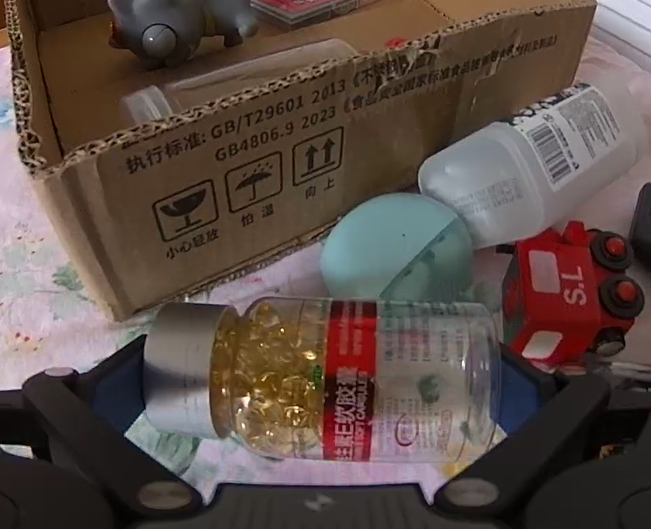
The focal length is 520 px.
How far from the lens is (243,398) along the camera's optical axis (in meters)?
0.12

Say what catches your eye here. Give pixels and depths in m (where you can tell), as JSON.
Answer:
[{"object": "clear capsule bottle", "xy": [325, 379]}, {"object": "grey toy animal", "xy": [184, 18], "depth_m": 0.227}, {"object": "cardboard box", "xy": [325, 163], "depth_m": 0.178}, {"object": "teal egg-shaped case", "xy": [388, 254], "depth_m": 0.182}]

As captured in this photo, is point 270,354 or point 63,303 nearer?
point 270,354

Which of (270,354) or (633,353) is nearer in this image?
(270,354)

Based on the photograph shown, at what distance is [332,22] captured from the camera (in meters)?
0.28

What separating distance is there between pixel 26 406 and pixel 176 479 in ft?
0.13

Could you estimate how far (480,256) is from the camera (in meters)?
0.21

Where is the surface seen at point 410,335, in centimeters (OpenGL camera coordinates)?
(2.1, -1.8, -12.7)

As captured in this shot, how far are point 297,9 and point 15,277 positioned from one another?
21.7 centimetres

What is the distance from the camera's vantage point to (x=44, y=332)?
0.17 meters

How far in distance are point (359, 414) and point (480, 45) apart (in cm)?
14.0

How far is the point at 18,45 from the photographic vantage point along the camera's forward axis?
0.559 ft

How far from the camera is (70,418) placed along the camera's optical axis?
0.08m

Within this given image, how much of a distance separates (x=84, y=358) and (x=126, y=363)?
0.06 m

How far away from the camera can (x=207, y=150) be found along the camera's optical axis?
0.473ft

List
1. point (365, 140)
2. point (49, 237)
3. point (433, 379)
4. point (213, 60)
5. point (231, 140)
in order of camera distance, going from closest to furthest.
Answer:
point (433, 379) < point (231, 140) < point (365, 140) < point (49, 237) < point (213, 60)

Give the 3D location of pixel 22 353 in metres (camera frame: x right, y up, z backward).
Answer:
(-0.112, -0.035, -0.169)

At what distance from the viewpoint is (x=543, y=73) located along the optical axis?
0.22 meters
